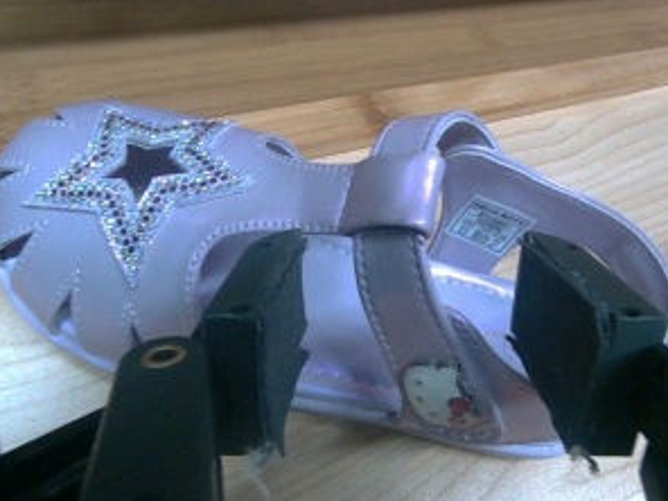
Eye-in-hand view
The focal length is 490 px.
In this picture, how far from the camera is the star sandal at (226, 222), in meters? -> From where the picture was taken, the star sandal at (226, 222) is about 0.11 meters away.
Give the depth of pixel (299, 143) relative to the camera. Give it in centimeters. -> The range from the camera to pixel (299, 143) is 18 centimeters.
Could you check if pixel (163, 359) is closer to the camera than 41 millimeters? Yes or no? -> No.
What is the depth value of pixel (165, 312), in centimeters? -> From where the picture was taken, pixel (165, 312) is about 10 centimeters away.
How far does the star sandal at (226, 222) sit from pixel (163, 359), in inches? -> From pixel (163, 359) to the star sandal at (226, 222) it is 2 inches.
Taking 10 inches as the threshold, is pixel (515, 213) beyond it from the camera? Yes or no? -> No.
